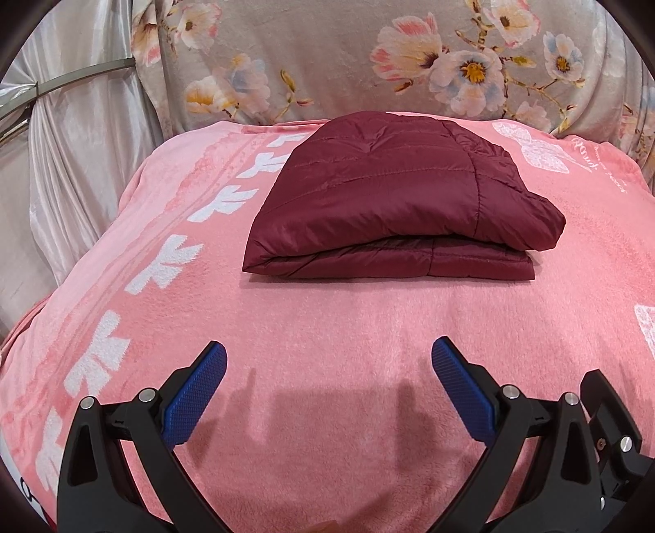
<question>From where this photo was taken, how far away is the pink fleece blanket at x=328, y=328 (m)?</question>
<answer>0.164 meters</answer>
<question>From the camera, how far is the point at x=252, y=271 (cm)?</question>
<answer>19.9 centimeters</answer>
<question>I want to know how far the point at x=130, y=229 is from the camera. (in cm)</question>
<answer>38.6 centimeters</answer>
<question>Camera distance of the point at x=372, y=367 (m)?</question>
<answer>0.137 meters</answer>
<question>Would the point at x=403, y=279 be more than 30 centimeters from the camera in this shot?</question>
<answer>no</answer>
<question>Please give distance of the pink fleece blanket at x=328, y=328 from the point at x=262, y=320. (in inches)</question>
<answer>2.0 inches</answer>
